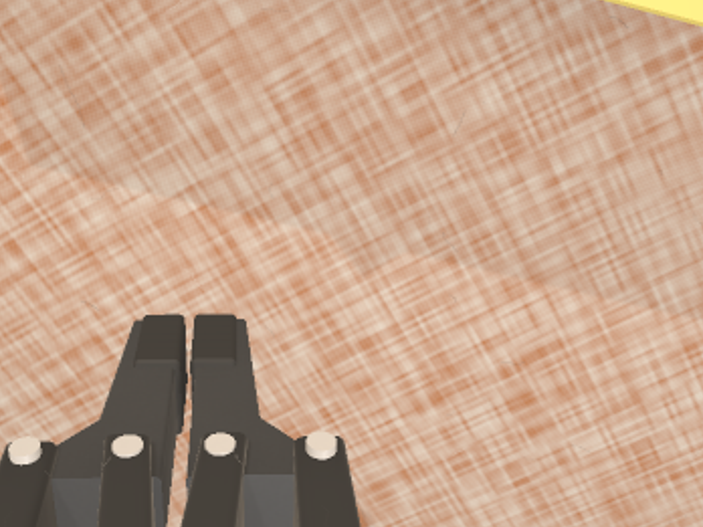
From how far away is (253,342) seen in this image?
28.0cm

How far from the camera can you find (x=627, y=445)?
313 millimetres

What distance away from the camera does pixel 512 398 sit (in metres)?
0.300

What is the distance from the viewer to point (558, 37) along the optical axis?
0.242m

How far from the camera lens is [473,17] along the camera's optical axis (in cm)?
23.7

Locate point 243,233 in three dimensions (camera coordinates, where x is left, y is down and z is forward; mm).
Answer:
(36, -10, 262)

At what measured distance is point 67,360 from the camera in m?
0.278

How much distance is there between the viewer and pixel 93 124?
24.1 centimetres

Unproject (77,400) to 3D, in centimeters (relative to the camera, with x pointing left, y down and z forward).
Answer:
(10.0, 5.0, 28.6)

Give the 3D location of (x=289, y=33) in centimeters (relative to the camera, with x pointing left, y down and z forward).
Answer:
(1.8, -6.8, 23.4)

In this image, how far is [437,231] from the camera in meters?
0.267

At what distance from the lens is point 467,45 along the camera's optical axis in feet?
0.790
